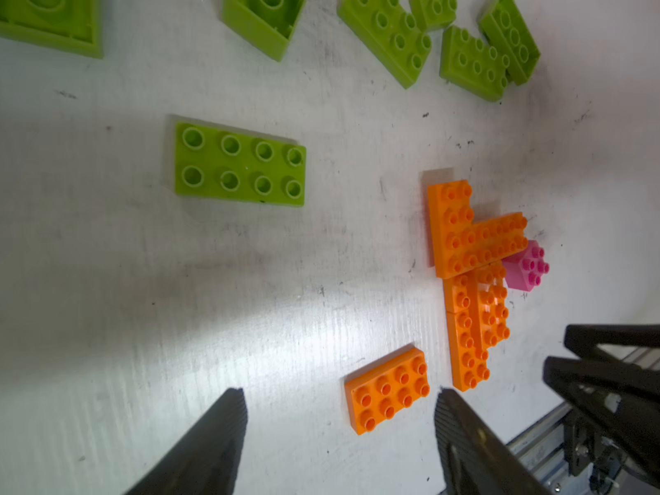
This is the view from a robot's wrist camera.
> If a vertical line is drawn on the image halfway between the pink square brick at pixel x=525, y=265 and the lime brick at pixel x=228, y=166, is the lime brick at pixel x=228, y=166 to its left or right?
left
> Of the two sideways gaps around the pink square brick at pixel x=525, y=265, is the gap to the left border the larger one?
yes
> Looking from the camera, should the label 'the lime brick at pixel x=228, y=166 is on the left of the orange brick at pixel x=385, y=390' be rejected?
no
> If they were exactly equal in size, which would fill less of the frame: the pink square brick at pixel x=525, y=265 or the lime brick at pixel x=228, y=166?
the pink square brick
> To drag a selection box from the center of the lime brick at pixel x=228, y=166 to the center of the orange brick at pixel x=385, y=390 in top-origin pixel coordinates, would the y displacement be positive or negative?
positive
